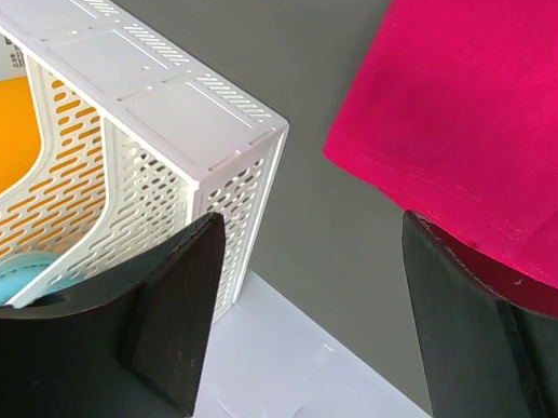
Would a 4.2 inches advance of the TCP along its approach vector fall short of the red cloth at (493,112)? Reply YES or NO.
NO
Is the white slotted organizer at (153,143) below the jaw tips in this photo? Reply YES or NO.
NO
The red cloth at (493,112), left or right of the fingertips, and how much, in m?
right 0.088 meters
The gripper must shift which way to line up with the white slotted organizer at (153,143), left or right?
left
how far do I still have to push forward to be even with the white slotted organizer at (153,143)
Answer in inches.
3.5 inches
